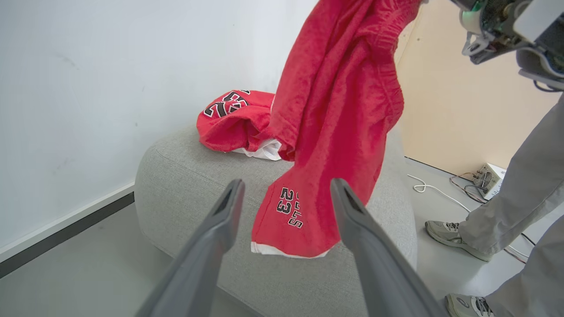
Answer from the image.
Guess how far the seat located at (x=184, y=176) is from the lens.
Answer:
14.8 inches
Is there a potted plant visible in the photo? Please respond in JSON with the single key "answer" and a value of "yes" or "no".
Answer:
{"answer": "no"}
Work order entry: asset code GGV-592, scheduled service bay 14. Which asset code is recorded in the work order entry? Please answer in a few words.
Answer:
Asset code GGV-592
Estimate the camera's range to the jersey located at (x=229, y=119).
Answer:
13.8 inches
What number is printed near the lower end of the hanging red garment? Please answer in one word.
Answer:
23
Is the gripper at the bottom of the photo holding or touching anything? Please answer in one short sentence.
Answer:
The gripper does not appear to be holding anything, as its two fingers are open.
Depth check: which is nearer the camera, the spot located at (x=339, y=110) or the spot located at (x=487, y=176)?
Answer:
the spot located at (x=339, y=110)
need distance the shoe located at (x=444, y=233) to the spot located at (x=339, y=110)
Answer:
36.1 inches
